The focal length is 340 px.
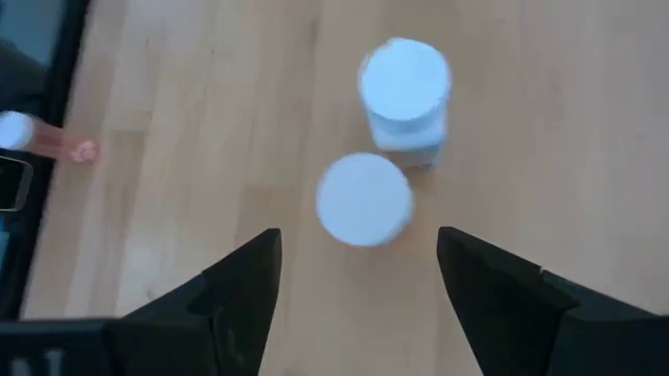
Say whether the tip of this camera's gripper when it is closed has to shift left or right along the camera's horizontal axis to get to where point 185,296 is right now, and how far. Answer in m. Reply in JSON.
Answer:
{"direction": "left", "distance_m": 0.039}

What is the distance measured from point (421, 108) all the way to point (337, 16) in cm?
15.3

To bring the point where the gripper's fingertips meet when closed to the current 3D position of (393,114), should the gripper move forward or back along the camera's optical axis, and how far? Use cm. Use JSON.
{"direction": "forward", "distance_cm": 3.7}

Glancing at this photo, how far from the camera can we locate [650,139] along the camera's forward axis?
19.3cm

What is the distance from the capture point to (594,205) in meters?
0.194

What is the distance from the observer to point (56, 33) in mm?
323

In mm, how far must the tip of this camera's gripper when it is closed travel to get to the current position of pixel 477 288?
35

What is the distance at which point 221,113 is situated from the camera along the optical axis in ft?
0.874

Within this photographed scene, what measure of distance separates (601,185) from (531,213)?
0.042 meters

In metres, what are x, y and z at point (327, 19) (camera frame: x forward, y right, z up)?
(0.259, -0.005, 0.129)

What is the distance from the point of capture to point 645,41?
204 millimetres

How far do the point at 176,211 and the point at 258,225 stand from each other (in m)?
0.071

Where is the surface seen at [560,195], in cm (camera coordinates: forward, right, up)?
(19.9, 13.4, -0.5)

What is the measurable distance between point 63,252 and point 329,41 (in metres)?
0.278

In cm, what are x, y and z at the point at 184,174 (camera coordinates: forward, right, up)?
(26.4, -11.7, 1.0)

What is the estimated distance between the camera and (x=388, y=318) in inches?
8.26

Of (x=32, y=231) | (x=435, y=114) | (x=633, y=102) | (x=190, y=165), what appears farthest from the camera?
(x=32, y=231)

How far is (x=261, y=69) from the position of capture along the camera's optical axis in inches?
10.42

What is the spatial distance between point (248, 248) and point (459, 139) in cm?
17.3

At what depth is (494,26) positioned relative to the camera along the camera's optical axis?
0.227 m

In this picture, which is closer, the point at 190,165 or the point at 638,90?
the point at 638,90

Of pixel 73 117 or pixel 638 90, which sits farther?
pixel 73 117

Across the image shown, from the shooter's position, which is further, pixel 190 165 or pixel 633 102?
pixel 190 165

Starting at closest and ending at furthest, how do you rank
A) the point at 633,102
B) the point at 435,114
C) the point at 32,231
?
the point at 435,114 → the point at 633,102 → the point at 32,231

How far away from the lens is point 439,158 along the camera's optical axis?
21.3 centimetres

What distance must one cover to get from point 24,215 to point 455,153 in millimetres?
349

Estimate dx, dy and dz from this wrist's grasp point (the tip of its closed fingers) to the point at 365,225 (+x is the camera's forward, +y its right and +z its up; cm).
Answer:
(5.0, 0.4, 0.1)
